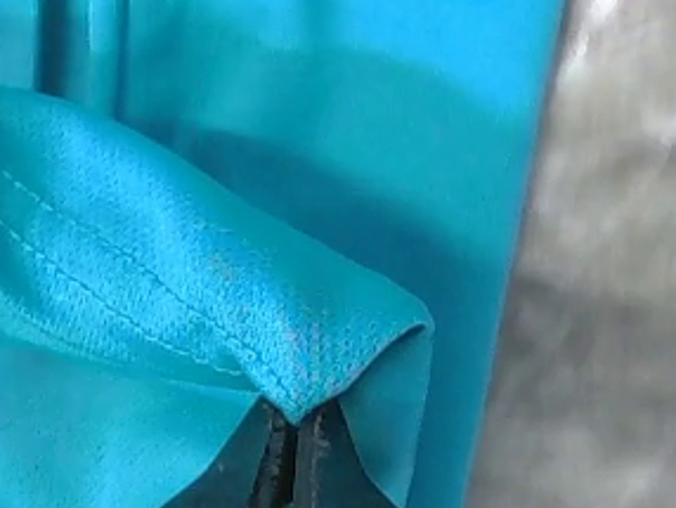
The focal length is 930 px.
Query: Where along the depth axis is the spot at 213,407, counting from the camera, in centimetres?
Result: It's 16.4 centimetres away.
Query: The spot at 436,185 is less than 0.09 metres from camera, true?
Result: no
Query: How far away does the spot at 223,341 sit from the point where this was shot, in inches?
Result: Roughly 5.7 inches from the viewpoint.
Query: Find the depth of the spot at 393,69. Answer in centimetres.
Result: 19.8 centimetres from the camera.
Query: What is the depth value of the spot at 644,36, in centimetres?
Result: Around 19.0 centimetres.
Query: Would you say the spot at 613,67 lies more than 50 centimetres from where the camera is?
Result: no
